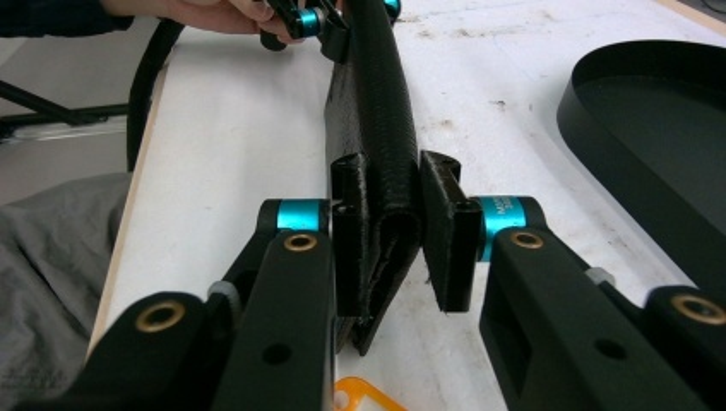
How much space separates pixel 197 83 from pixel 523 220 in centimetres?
30.9

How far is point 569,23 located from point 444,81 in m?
0.175

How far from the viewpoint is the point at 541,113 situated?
10.67 inches

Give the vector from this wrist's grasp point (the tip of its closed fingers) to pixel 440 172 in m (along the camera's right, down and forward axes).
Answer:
(0.012, -0.015, -0.014)

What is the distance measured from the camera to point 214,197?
0.225 metres

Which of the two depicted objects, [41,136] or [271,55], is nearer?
[271,55]

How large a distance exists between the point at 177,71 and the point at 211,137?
113mm

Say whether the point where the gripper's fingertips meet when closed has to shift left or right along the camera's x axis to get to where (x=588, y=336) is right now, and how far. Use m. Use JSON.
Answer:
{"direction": "right", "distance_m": 0.023}

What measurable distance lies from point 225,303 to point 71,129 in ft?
4.203

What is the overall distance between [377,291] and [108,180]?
0.348 m

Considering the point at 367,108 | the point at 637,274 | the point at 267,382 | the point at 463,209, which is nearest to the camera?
the point at 267,382

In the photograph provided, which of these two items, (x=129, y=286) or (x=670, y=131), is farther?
(x=670, y=131)

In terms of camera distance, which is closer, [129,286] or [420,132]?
[129,286]

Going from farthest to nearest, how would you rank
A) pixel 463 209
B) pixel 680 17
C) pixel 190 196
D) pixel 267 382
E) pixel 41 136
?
pixel 41 136, pixel 680 17, pixel 190 196, pixel 463 209, pixel 267 382

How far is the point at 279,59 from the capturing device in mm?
337

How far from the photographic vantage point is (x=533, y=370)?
60 mm

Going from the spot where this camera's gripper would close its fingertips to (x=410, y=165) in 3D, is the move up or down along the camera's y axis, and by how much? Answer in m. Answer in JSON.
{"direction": "up", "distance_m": 0.019}

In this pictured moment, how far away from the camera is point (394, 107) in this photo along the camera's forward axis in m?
0.141

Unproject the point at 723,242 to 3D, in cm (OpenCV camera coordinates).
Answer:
(15.7, 1.6, 16.1)

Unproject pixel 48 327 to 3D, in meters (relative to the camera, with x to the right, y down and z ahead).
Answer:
(-0.223, 0.088, 0.263)

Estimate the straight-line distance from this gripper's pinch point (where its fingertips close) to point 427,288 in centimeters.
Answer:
7.9

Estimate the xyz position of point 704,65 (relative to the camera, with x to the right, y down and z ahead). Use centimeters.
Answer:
(25.2, -10.3, 27.4)

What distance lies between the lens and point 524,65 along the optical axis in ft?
1.040

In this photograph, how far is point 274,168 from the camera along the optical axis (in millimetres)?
240

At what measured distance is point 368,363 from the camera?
0.158 meters

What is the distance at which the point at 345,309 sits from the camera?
0.090 metres

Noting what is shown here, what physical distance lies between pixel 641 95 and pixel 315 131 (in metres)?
0.249
